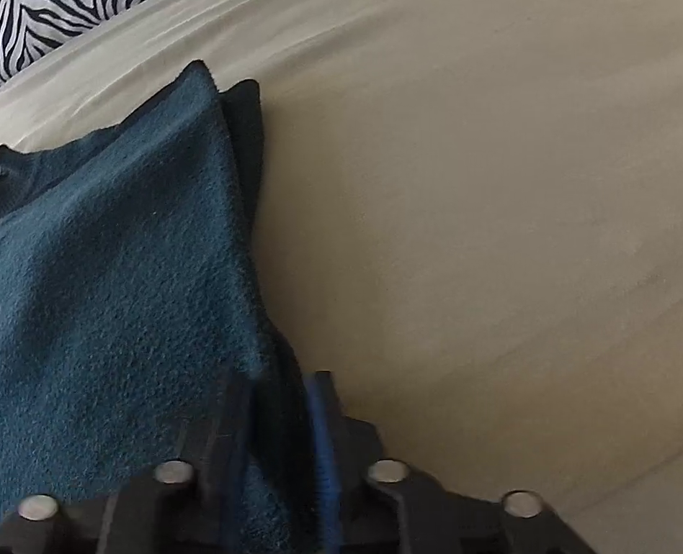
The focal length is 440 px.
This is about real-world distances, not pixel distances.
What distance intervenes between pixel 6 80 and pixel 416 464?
809 mm

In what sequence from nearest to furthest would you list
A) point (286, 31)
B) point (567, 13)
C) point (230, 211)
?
point (230, 211) → point (567, 13) → point (286, 31)

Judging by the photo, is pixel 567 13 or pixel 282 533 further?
pixel 567 13

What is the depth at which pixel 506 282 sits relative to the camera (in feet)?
0.482

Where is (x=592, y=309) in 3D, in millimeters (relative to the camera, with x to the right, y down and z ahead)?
(85, 11, 133)

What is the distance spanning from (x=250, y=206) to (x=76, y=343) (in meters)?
0.099

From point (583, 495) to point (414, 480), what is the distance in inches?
2.74

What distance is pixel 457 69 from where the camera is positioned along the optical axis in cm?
21.3

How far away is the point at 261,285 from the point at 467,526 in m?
0.124

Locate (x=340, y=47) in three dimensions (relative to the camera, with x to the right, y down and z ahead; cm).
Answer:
(0.3, -14.2, 25.1)

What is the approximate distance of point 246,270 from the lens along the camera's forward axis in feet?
0.541

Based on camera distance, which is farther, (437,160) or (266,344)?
(437,160)

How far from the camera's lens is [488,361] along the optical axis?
135mm

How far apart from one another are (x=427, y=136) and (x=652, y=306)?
12.0 centimetres

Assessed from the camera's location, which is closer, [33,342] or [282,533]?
[282,533]

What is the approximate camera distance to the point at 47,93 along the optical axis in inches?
15.15

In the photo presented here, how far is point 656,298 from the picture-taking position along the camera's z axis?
127 mm

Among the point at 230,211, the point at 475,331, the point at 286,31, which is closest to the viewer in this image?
the point at 475,331

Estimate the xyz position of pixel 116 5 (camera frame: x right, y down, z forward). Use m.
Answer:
(-0.315, -0.401, 0.500)

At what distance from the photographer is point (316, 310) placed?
0.160 metres

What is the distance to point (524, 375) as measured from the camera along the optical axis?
12.9cm

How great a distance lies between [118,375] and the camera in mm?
149

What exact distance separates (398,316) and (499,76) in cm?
14.2
